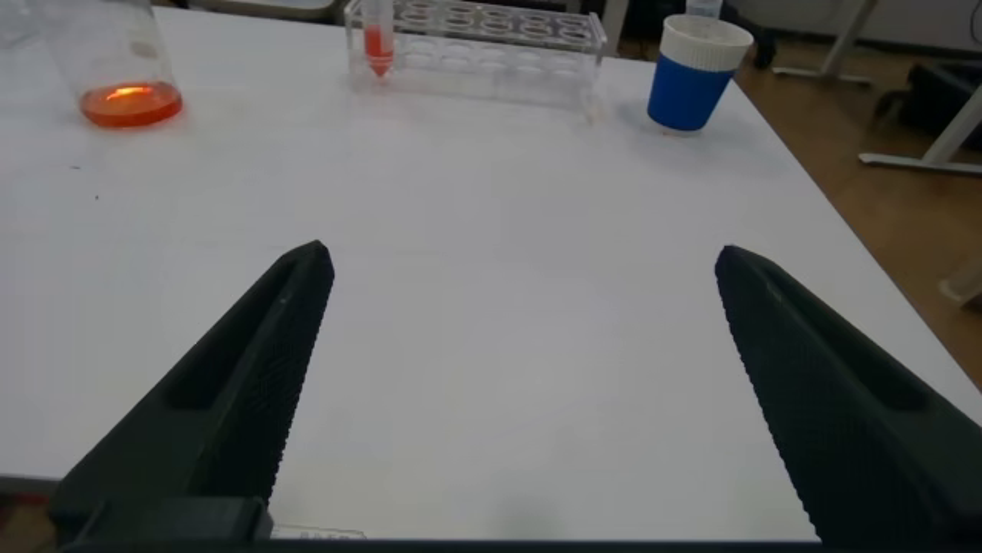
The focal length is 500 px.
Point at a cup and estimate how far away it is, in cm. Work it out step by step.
Pixel: (703, 43)
Opposite edges: (657, 68), (727, 82)
Size in pixels = √((727 - 657)² + (82 - 68)²) = 71 px
Physical size ≈ 6.3 cm
Distance from the camera = focal length × physical size / size in pixels = 500 × 6.3 / 71 = 44.4 cm
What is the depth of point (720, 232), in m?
0.379
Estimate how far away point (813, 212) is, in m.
0.410
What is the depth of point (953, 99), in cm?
214.3
